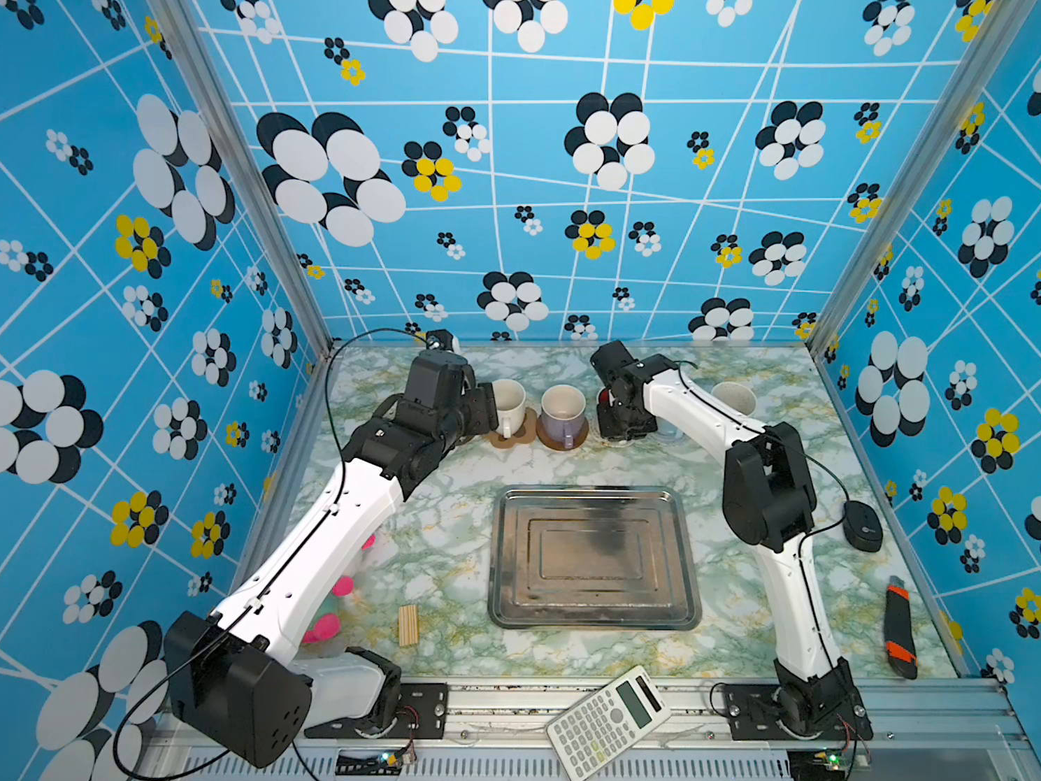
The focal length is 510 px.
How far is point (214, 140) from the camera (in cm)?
85.5
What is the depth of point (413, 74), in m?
0.820
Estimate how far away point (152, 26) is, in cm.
72.3
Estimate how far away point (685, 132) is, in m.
0.900
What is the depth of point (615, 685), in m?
0.767
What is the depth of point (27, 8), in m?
0.548
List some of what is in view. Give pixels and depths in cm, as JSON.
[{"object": "white scientific calculator", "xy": [609, 722], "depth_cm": 73.4}, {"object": "orange black utility knife", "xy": [901, 658], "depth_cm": 78.0}, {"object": "small wooden block", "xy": [407, 615], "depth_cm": 82.6}]
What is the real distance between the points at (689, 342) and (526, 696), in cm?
86.0
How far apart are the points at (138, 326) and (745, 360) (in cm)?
114.2
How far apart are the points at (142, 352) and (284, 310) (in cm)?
40.5
